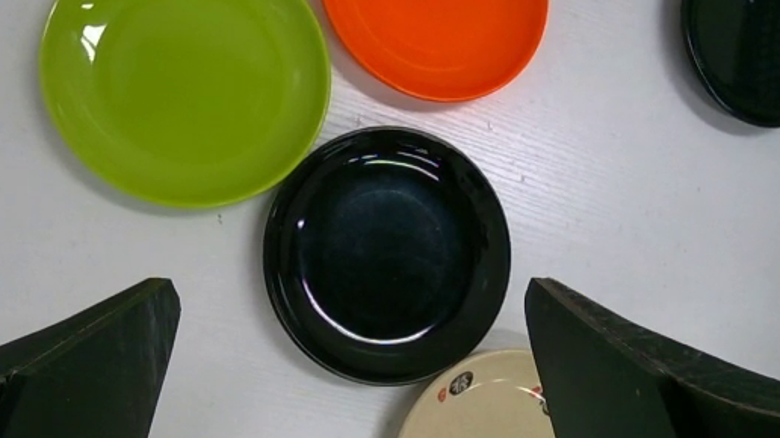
Tapping the lime green plate near (183,65) on its right edge sends it which way, toward the centre or away from the centre of the image?
Away from the centre
Moving the lime green plate near (183,65) away from the photo's centre by pulling: which side is the puller on, left or right?
Left
